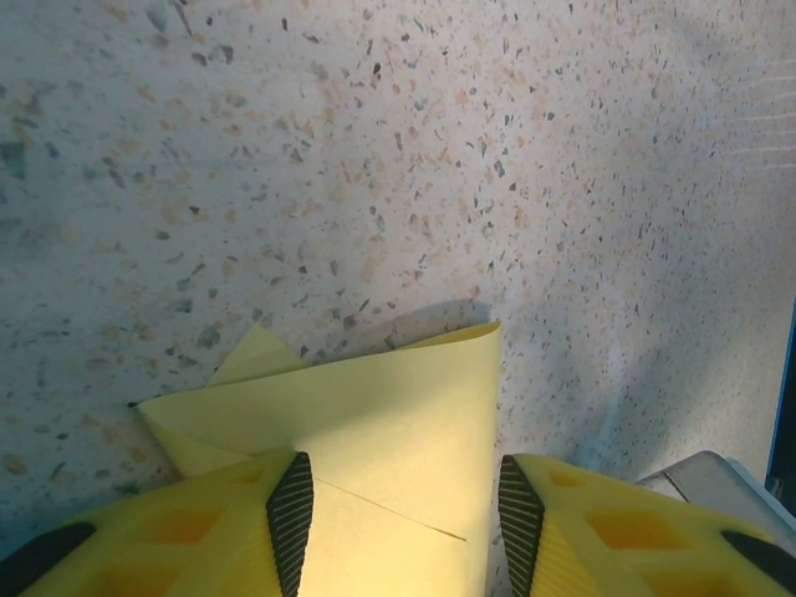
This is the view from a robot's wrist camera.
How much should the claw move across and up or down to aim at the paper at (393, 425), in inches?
left: 0.1 / up: 0.0
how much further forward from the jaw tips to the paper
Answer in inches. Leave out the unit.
0.5
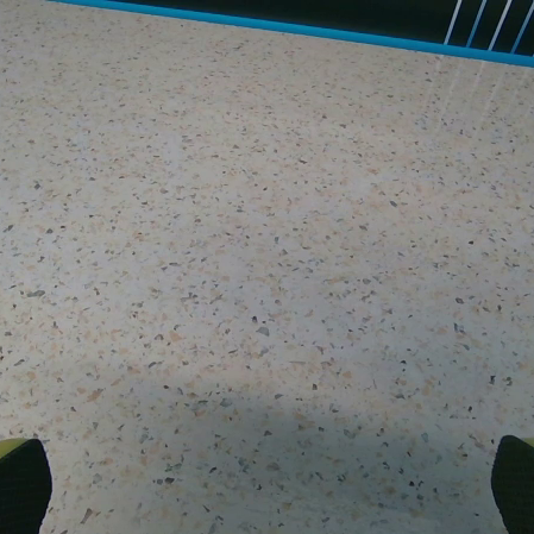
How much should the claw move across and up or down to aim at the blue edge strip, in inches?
left: 1.2 / up: 4.0
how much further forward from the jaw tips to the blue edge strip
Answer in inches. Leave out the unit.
14.5
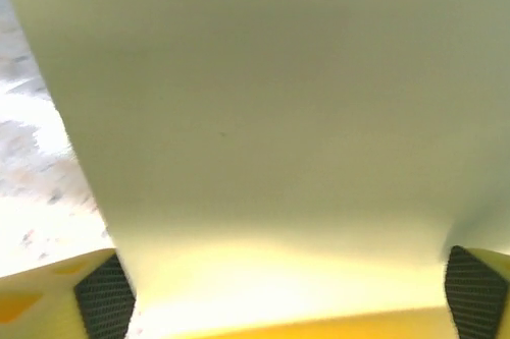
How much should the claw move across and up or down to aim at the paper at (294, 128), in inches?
right: 0.0 / up: 1.3
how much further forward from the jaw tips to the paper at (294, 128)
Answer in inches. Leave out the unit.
0.3
